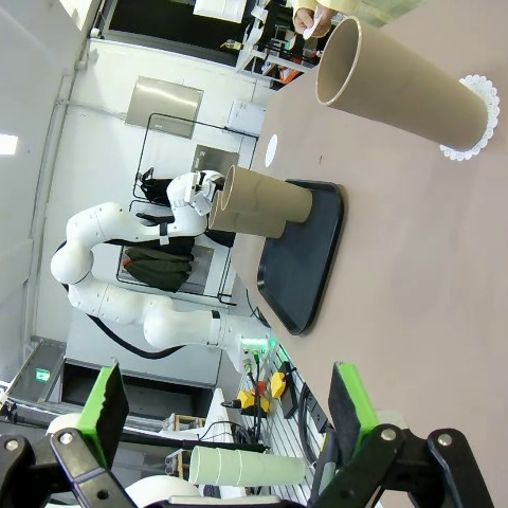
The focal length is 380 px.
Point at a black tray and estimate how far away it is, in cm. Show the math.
Pixel: (294, 267)
Edge pixels: (278, 317), (321, 182)
Span in the image = sqrt((321 - 278)^2 + (317 - 182)^2) = 142 px
Actual span: about 26.9 cm
Distance = focal length * actual span / span in the image = 380 * 26.9 / 142 = 72.0 cm
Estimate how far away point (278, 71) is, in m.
3.389
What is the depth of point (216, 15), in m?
2.715
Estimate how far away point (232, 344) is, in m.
1.148
